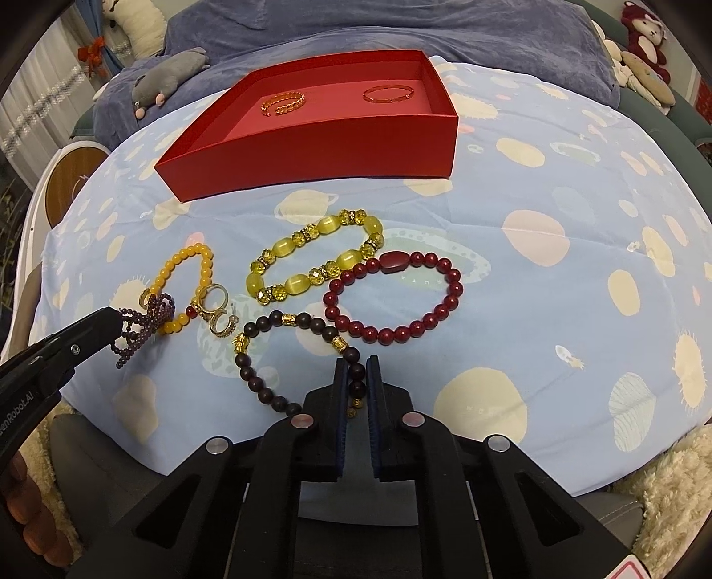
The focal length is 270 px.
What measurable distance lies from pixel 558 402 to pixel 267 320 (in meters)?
0.16

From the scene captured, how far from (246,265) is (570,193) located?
0.819ft

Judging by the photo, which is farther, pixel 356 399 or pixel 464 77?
pixel 464 77

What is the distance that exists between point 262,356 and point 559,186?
0.24 metres

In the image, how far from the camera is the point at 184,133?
0.19 metres

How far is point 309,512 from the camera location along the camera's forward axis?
99 mm

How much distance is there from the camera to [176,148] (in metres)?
0.19

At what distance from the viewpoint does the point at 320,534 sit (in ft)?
0.31

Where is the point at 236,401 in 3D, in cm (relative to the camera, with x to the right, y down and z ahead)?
(-6.3, 5.3, 12.6)

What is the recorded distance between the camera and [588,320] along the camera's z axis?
4.62 inches

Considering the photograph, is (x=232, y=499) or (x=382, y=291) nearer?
(x=232, y=499)

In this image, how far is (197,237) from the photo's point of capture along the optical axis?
184mm

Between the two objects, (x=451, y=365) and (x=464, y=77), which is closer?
(x=451, y=365)

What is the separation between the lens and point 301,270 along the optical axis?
0.16 metres

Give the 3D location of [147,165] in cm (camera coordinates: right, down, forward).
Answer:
(-31.1, -19.8, 28.5)

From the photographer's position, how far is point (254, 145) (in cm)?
16.0

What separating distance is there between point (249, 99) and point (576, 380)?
1.476 ft
